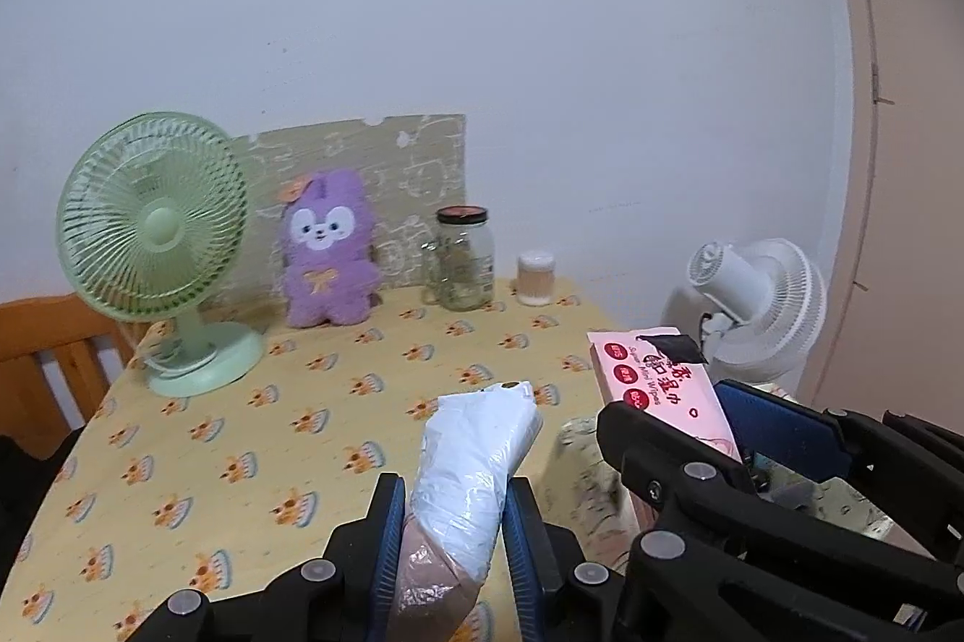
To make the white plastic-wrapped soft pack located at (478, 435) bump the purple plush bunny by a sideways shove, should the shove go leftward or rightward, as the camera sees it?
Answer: Leftward.
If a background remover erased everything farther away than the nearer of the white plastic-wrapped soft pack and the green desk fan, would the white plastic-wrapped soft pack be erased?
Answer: No.
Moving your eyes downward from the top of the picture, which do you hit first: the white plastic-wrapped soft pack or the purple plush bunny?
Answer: The purple plush bunny.
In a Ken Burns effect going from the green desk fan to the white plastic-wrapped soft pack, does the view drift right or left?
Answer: Right.
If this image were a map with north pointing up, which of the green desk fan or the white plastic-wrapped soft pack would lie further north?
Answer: The green desk fan.
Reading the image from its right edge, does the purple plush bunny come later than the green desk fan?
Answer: No.
